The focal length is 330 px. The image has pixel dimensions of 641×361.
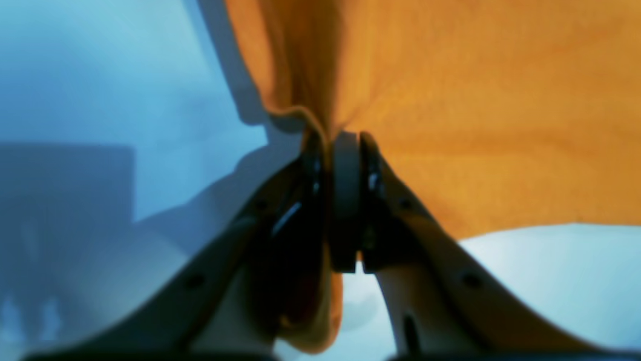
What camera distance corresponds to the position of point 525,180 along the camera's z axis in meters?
0.148

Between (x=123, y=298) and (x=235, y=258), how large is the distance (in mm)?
79

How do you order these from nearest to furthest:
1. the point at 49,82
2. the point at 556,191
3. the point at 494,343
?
the point at 494,343 < the point at 49,82 < the point at 556,191

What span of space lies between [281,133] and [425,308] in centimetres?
8.2

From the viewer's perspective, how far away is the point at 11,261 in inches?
4.35

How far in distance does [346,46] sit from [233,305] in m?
0.089

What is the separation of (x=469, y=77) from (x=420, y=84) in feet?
0.076

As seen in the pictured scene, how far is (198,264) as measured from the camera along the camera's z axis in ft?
0.221

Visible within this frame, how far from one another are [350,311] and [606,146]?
15.8cm

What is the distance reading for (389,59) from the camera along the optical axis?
0.126 metres

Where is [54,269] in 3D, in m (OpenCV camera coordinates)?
(-0.089, 0.030, 0.114)

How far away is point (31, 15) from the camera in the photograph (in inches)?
4.00

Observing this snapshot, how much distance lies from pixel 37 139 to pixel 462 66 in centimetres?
15.4

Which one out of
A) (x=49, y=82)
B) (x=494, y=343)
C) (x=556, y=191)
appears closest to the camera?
(x=494, y=343)

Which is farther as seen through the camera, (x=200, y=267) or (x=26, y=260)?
(x=26, y=260)

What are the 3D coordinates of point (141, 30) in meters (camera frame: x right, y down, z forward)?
(-0.059, -0.049, 0.109)

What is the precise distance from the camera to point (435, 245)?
0.227 ft

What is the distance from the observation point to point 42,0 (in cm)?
10.2

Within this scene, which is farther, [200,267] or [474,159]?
[474,159]

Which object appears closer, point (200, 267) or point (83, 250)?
point (200, 267)

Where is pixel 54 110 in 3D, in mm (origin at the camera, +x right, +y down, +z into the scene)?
(-84, -22, 107)

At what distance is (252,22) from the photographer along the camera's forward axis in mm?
111

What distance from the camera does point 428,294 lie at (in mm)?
64
